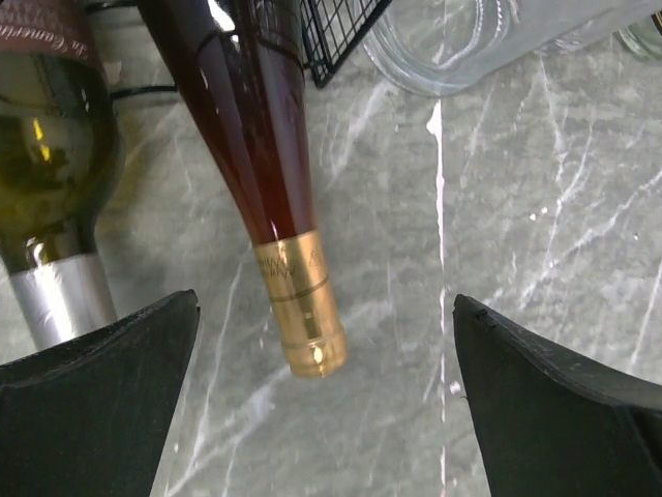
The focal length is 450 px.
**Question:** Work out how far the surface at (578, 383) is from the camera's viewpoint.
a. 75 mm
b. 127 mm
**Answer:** a. 75 mm

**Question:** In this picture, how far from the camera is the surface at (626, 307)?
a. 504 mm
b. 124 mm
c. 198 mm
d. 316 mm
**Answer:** d. 316 mm

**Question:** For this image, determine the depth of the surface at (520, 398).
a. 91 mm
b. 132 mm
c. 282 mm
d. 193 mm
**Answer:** a. 91 mm

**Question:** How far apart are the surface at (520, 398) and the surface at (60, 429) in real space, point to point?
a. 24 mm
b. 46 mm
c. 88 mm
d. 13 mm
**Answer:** c. 88 mm

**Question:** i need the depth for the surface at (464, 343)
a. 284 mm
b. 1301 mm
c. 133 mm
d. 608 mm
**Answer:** c. 133 mm

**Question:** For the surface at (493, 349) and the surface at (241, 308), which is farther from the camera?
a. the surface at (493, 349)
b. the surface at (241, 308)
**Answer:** b. the surface at (241, 308)

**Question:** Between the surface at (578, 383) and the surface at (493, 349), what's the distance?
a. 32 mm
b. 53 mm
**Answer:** a. 32 mm

